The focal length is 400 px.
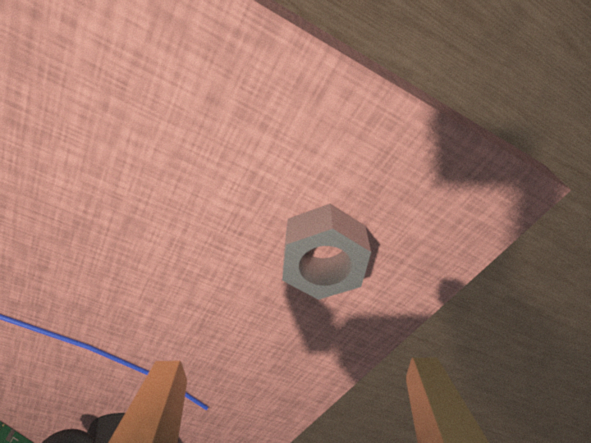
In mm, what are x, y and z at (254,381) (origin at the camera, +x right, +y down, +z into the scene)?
(-29, 110, 275)

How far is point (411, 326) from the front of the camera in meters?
0.24

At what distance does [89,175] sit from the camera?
0.597 ft

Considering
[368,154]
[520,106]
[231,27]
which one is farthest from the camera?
[520,106]

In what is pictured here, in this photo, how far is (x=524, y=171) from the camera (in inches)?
6.98

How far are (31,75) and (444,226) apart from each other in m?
0.19

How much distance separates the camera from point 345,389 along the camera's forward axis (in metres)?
0.28

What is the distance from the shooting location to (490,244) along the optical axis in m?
0.20

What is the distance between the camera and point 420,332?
1.33 meters

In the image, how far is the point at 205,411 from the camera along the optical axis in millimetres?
299

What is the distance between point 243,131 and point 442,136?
0.276ft

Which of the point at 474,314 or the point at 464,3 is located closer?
the point at 464,3

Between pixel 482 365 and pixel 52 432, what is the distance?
1.45 meters

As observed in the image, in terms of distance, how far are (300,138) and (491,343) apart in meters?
1.43

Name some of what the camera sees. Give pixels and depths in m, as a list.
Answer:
- nut (330,269): 0.201 m

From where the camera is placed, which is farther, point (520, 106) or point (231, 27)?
point (520, 106)

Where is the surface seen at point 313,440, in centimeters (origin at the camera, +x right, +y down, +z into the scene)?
(7.9, 97.8, 177.1)

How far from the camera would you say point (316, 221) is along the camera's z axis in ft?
0.60
